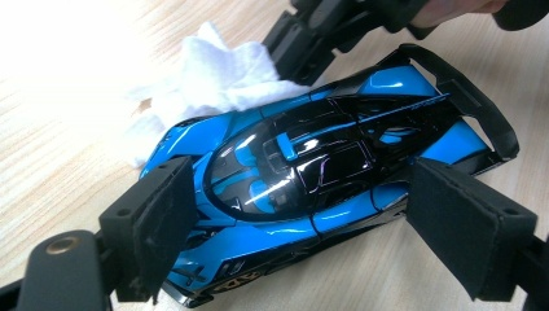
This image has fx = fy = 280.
**Question:** Estimate the distance that separates the blue toy car near (311, 175) and point (222, 228).
**Answer:** 32 millimetres

**Question:** How far away does the blue toy car near (311, 175) sit from the point where this was shot?
**Answer:** 89 millimetres

**Question:** Who's closer to the camera, point (212, 64) or point (222, 228)?
**Answer:** Point (222, 228)

**Question:** Judging from the image, how far is point (157, 122) from point (266, 29)?
**Answer:** 102 millimetres

